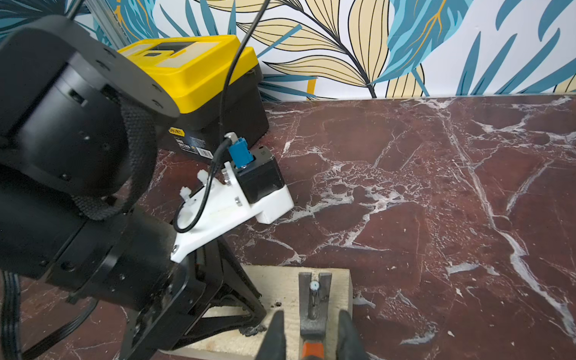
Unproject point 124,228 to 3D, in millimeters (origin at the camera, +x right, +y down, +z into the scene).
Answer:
(-100, 28, 169)

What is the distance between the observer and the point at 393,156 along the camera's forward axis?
0.404m

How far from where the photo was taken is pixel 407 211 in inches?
12.94

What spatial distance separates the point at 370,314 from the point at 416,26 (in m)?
0.468

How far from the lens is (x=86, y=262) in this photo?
15.7cm

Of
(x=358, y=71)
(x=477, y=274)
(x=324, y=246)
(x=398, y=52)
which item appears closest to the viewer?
(x=477, y=274)

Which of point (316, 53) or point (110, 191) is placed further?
point (316, 53)

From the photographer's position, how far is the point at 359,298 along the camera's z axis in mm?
274

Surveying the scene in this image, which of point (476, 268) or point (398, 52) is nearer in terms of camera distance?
point (476, 268)

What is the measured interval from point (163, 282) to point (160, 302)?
0.013 metres

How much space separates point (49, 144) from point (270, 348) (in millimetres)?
131

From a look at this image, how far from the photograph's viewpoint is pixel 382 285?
27.6cm

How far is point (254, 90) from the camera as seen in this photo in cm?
48.3

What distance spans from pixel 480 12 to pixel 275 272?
0.511 m

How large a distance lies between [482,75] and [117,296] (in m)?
0.615

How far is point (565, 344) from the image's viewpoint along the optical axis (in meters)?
0.200

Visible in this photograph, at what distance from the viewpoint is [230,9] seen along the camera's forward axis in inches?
22.55

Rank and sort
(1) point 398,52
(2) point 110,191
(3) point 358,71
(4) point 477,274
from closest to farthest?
(2) point 110,191, (4) point 477,274, (1) point 398,52, (3) point 358,71

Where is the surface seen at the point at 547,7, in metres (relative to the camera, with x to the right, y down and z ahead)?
(0.412, -0.255, 0.367)

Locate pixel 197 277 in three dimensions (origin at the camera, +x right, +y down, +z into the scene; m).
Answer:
(-0.058, 0.059, 0.174)

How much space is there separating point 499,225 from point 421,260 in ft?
0.338

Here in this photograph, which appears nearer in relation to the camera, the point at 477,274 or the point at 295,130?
the point at 477,274

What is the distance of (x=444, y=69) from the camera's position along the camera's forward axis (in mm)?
480
